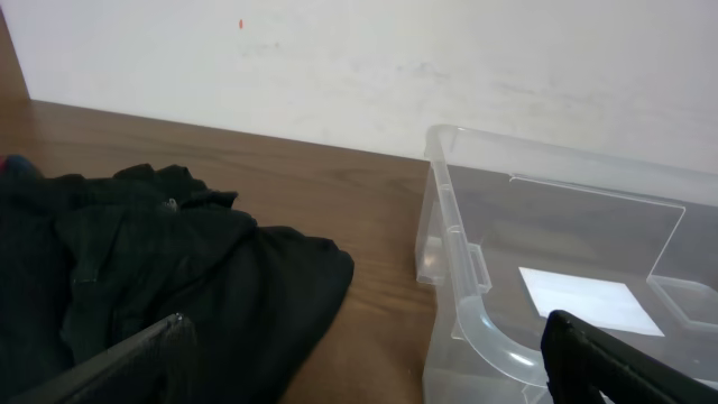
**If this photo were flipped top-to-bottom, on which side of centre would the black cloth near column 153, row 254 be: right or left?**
Left

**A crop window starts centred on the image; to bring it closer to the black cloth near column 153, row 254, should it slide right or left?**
Left

